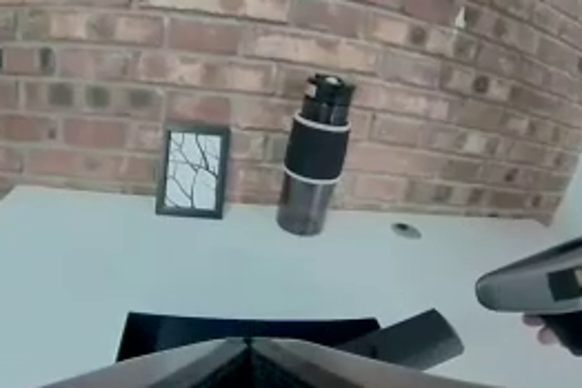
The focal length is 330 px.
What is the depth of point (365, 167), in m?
0.608
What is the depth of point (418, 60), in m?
0.531
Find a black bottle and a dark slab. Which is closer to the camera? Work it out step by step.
Black bottle: pixel (312, 156), depth ≈ 47.3 cm
Dark slab: pixel (183, 333), depth ≈ 28.5 cm
Comparison: 28.5 < 47.3
Answer: dark slab
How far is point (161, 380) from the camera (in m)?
0.079
